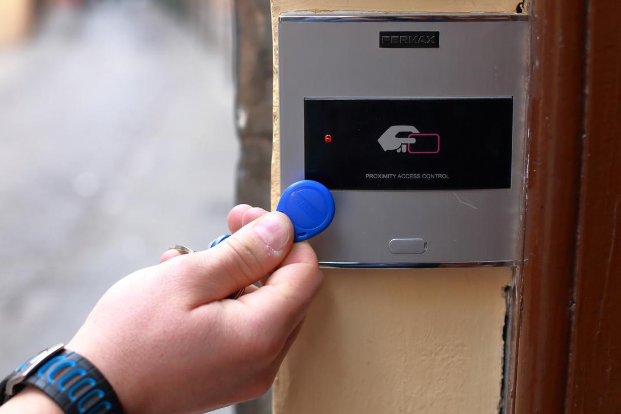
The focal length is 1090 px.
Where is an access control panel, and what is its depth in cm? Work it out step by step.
Location: (407, 134)
Edge pixels: (337, 16), (484, 263)
Apparent span = √((484 - 337)² + (263 - 16)²) = 287 px
Real span ≈ 14.6 cm
Depth = focal length · real span / apparent span = 1090 · 14.6 / 287 = 55.4 cm
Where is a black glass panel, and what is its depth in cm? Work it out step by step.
Location: (408, 143)
Edge pixels: (305, 143), (511, 144)
Apparent span = √((511 - 305)² + (144 - 143)²) = 206 px
Real span ≈ 10.5 cm
Depth = focal length · real span / apparent span = 1090 · 10.5 / 206 = 55.6 cm
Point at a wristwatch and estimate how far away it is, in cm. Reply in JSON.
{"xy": [78, 400], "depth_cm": 49.6}
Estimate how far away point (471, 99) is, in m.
0.55
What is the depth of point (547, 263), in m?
0.53
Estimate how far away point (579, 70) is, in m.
0.51
